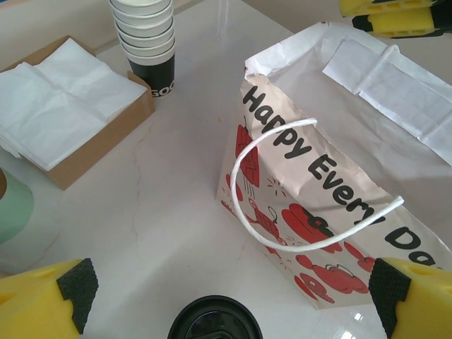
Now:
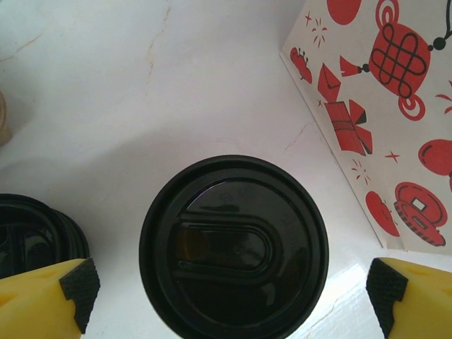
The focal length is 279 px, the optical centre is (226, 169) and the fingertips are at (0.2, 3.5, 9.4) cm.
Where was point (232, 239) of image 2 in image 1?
out of view
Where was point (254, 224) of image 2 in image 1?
[222, 334]
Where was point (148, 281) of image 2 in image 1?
out of view
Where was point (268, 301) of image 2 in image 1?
out of view
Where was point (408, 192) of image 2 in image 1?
[305, 277]
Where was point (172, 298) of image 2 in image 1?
out of view
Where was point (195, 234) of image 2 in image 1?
out of view
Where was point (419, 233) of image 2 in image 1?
[323, 298]
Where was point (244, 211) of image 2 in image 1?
[215, 328]
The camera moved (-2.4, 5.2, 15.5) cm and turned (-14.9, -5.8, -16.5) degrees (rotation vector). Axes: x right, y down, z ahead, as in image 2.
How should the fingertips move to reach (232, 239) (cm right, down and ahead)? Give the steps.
Same point in image 1: out of view, so can't triangulate
Depth ~ 12.0 cm
Right of the camera = (x - centre x) * depth / focal length = (232 - 226) * 12.0 / 279 = 0.3 cm
Down from the camera = (y - centre y) * depth / focal length = (239 - 169) * 12.0 / 279 = 3.0 cm
From the fingertips = (right, down, depth) - fingertips = (0.3, 3.0, 12.0) - (0.2, 3.5, 9.4) = (0.1, -0.5, 2.6) cm
Between the fingers? no
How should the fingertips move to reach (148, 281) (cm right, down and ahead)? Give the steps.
Same point in image 1: out of view, so can't triangulate
Depth ~ 12.0 cm
Right of the camera = (x - centre x) * depth / focal length = (148 - 226) * 12.0 / 279 = -3.4 cm
Down from the camera = (y - centre y) * depth / focal length = (281 - 169) * 12.0 / 279 = 4.8 cm
From the fingertips = (right, down, depth) - fingertips = (-3.4, 4.8, 12.0) - (0.2, 3.5, 9.4) = (-3.6, 1.3, 2.6) cm
Between the fingers? no
